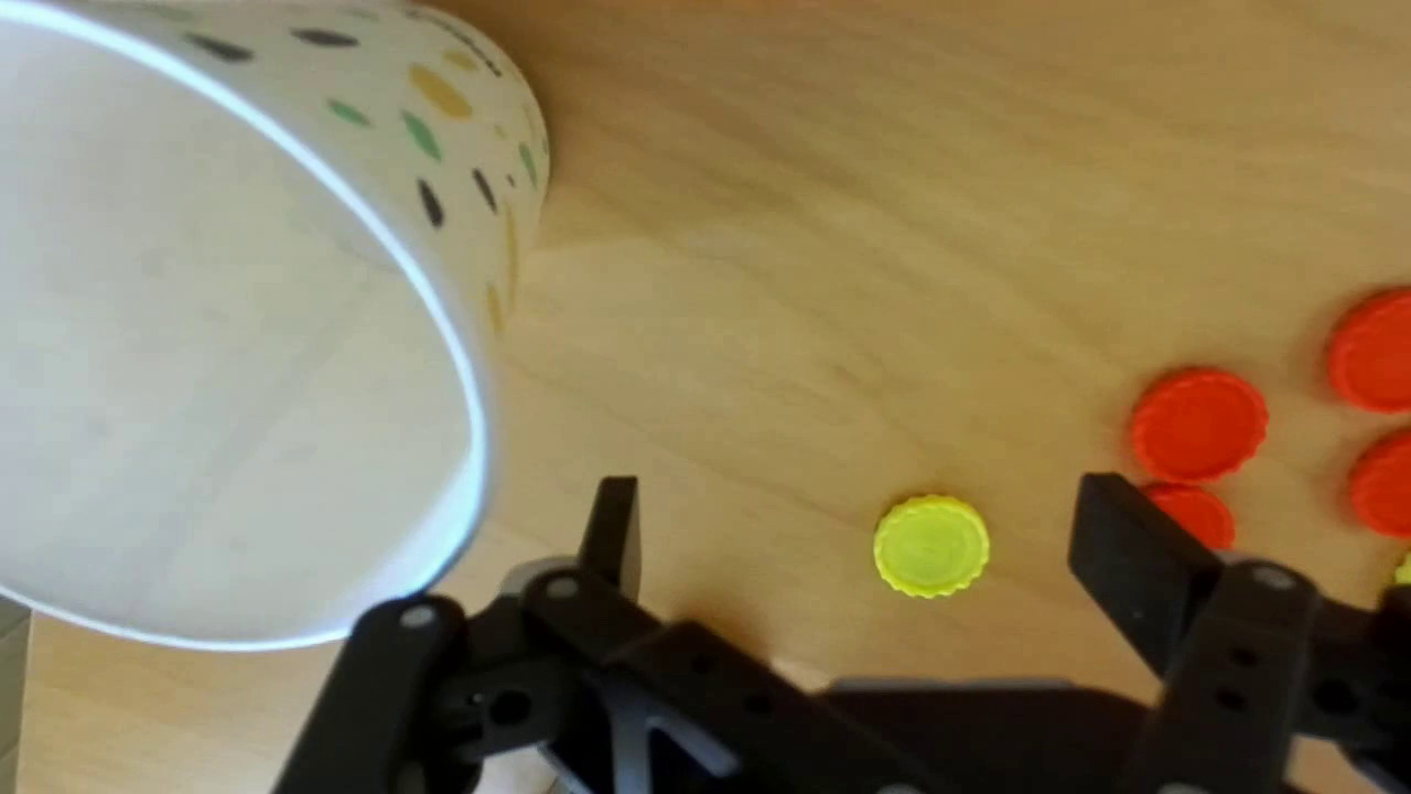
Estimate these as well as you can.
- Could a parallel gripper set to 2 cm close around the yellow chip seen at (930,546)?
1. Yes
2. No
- 2
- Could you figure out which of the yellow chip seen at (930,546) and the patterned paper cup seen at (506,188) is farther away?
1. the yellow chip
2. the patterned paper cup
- 1
